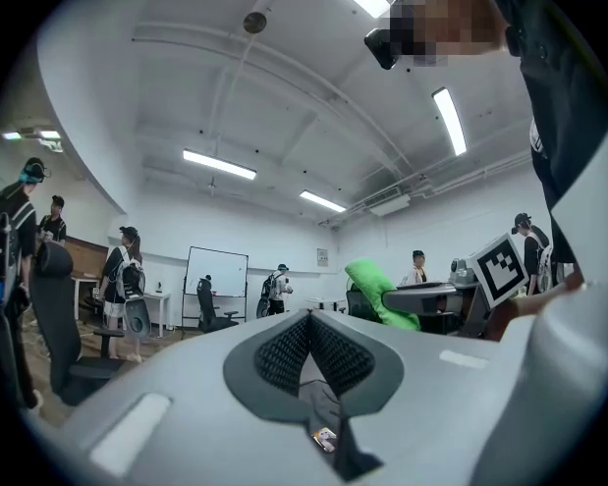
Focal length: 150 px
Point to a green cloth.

(377, 289)

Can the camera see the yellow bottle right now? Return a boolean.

false

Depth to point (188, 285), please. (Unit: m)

2.27 m from the camera.

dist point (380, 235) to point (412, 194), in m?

That's roughly 1.36 m.

